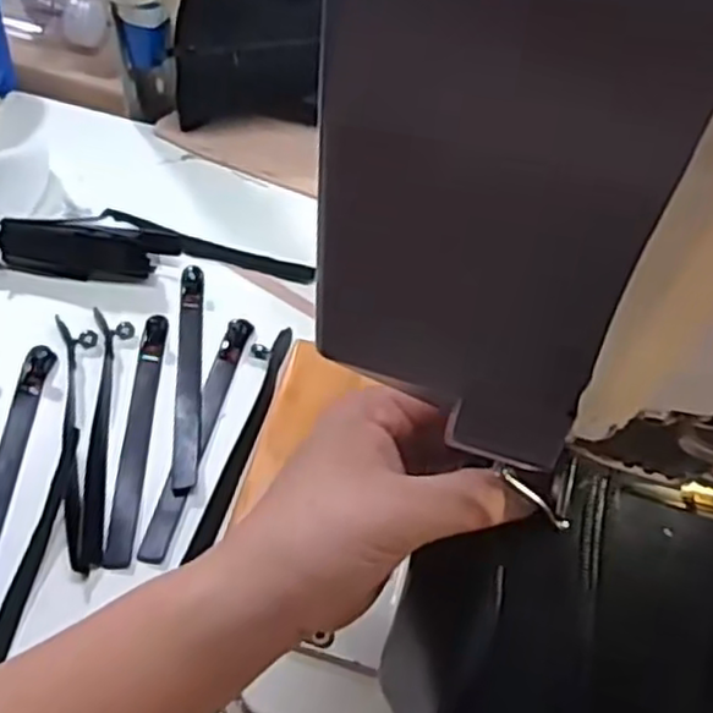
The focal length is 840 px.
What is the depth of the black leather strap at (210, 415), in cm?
53.1
